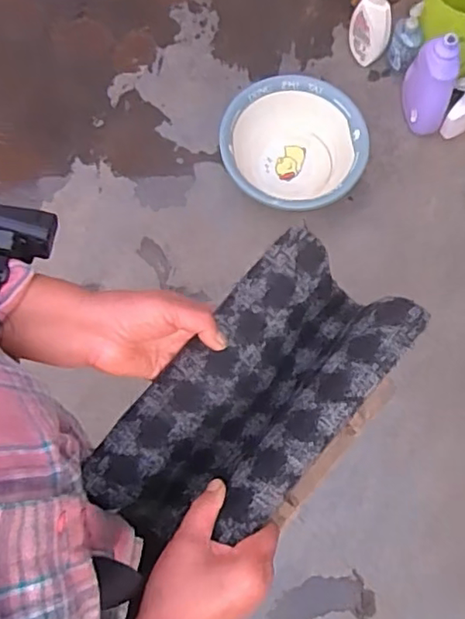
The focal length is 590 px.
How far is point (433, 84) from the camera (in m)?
1.35
